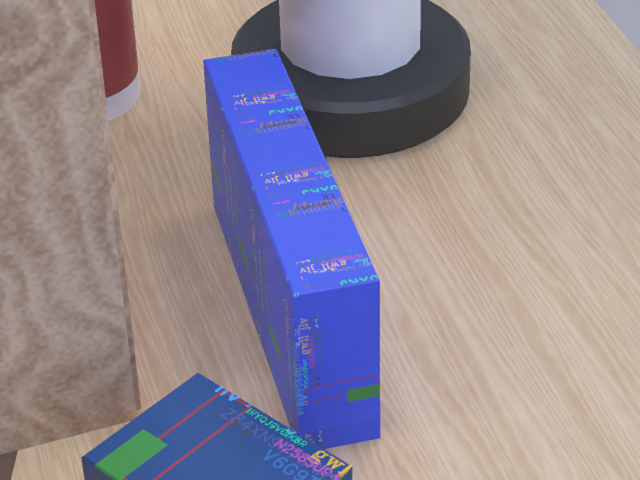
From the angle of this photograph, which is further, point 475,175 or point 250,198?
point 475,175

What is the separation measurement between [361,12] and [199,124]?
0.383 ft

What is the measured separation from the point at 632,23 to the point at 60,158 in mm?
594

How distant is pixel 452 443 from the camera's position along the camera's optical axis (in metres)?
0.770

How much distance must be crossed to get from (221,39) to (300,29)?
117 mm

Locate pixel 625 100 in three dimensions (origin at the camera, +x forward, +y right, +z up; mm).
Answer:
(980, 169, 77)

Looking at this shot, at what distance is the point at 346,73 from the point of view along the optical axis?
3.075ft

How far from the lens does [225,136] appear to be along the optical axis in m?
0.823

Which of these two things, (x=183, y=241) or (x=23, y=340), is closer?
(x=23, y=340)

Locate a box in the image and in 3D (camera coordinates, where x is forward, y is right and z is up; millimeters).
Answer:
(294, 251), at (733, -11, -5)

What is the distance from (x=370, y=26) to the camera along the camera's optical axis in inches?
36.29

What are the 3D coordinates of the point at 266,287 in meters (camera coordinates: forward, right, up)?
(0.777, -0.023, -0.021)

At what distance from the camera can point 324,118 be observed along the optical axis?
924mm

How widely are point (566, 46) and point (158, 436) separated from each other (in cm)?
40.9

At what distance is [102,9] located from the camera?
93.4 cm

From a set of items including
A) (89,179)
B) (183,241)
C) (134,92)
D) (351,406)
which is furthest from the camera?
(134,92)

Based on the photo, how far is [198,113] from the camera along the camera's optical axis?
3.213ft

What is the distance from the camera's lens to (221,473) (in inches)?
28.19
